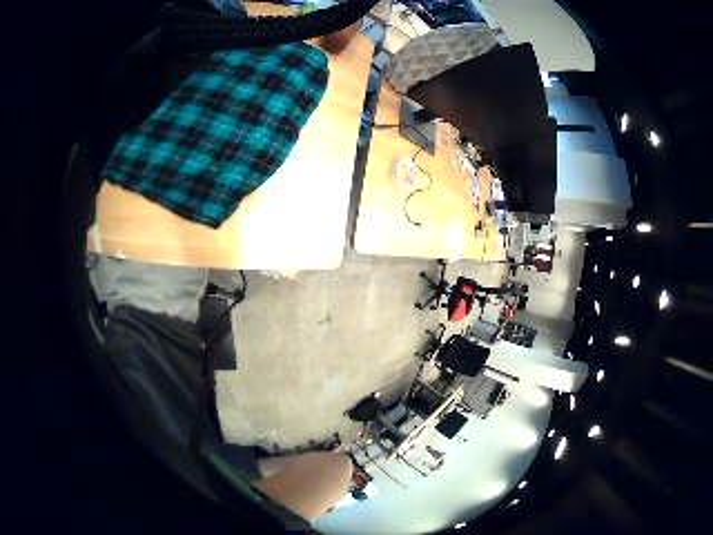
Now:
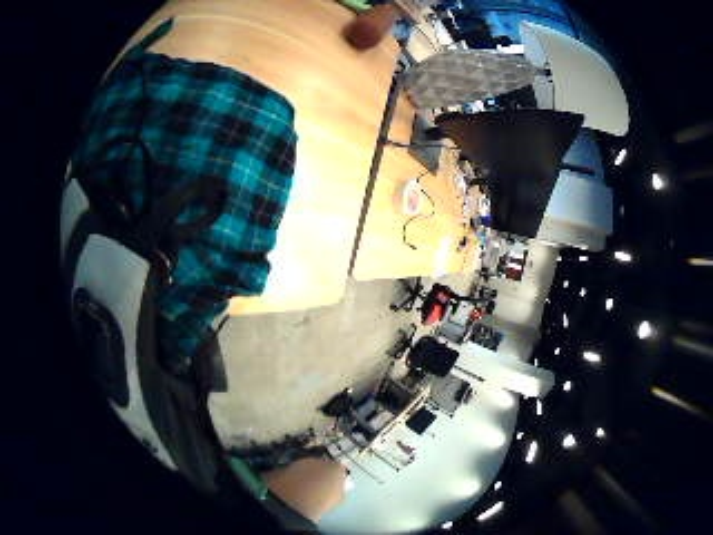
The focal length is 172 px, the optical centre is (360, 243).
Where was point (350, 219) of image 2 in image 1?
[342, 189]
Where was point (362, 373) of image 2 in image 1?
[390, 376]
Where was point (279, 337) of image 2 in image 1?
[302, 336]
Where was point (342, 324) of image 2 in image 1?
[365, 323]
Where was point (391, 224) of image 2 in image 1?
[389, 199]
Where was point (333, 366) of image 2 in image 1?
[358, 367]
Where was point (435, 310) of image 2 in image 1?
[461, 306]
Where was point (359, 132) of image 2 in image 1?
[342, 116]
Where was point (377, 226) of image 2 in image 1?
[375, 201]
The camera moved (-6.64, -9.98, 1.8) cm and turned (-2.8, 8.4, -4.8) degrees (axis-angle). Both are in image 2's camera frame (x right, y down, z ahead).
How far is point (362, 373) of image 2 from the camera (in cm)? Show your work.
Same point in image 1: (390, 376)
Lens distortion: too large to triangulate
Estimated depth ≈ 196.6 cm
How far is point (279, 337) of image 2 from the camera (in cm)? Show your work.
Same point in image 1: (302, 336)
Lens distortion: too large to triangulate
Estimated depth ≈ 114.3 cm
